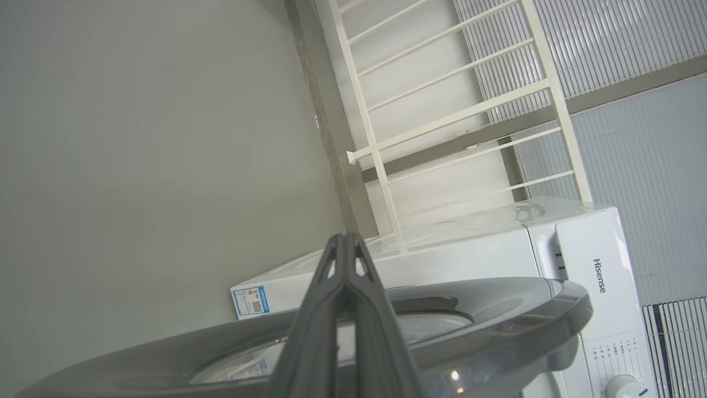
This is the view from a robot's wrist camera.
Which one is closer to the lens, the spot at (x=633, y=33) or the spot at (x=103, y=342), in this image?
The spot at (x=103, y=342).
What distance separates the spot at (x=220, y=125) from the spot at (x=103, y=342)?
0.57 m.
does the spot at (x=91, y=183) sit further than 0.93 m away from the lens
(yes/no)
No.
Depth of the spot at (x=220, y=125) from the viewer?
0.77 m.
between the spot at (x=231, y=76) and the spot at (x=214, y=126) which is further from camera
The spot at (x=231, y=76).
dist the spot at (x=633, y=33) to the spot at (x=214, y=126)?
1.43 m.
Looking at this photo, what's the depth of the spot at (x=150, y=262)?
0.52 m.
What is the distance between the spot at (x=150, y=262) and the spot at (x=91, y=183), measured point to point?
0.18 m.
